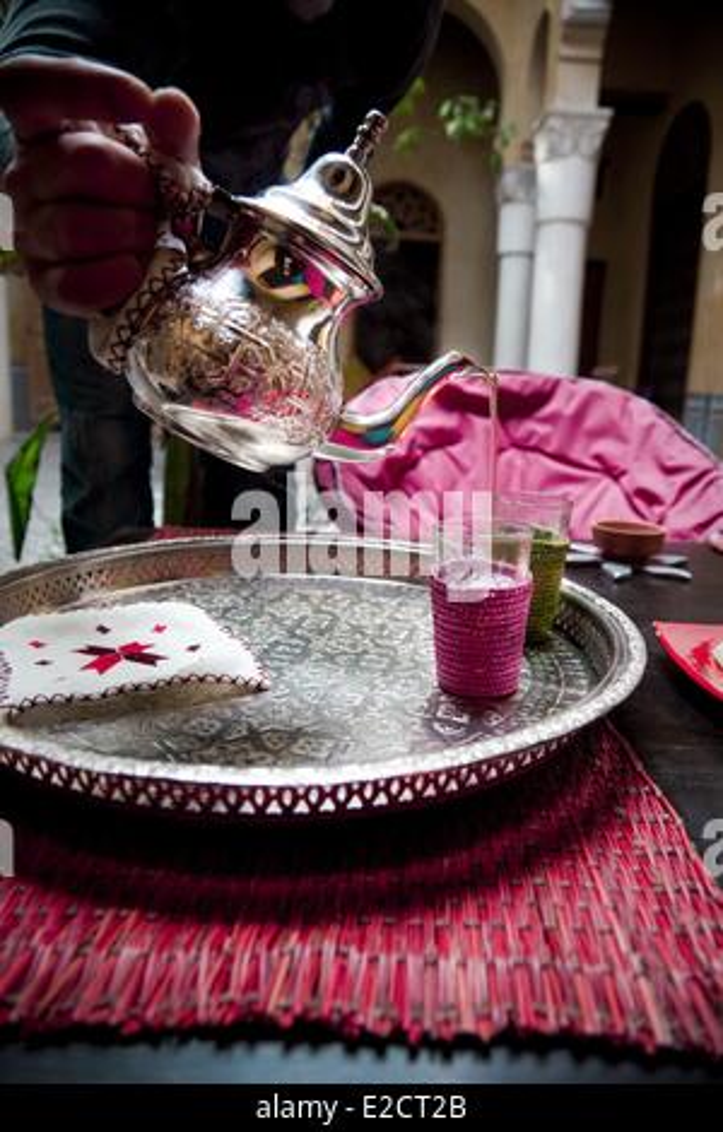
[request] Given the teapot handle and the teapot spout, return the one farther from the camera.
[reply] teapot spout
[request] Given the spot at [333, 263] and the spot at [34, 954], return the one farther from the camera.
[reply] spot at [333, 263]
[request] Given the spot at [553, 918] and the silver teapot, return the one farther from the camera.
[reply] silver teapot
[request] Work out how far the teapot lid is from the camera's viewpoint. Measure in cm. Number only.
[reply] 60
[request] Give me the depth of the spot at [59, 261]. Measure in cm. Number only.
[reply] 58
[request] How far is the teapot spout at [403, 410] to the silver teapot at [271, 323]? Measure in cm. Number only.
[reply] 11
